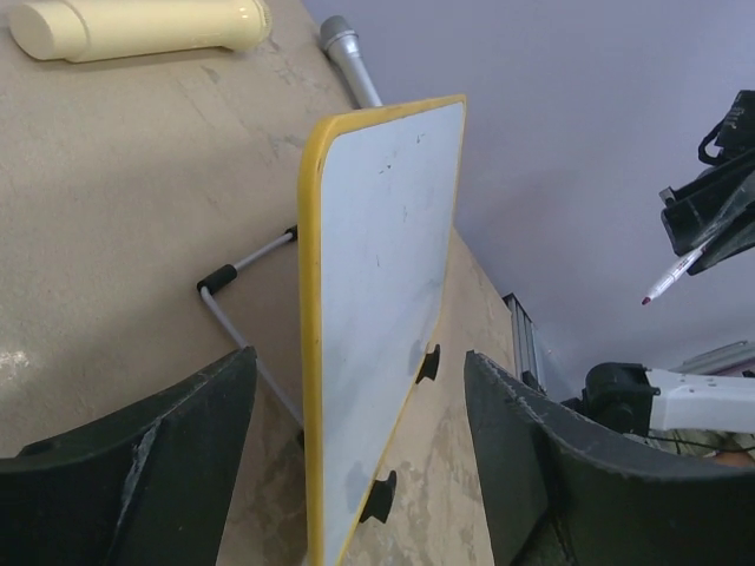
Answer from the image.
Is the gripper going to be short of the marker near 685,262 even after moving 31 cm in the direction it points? No.
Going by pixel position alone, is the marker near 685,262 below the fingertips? No.
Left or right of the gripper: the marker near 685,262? Right.
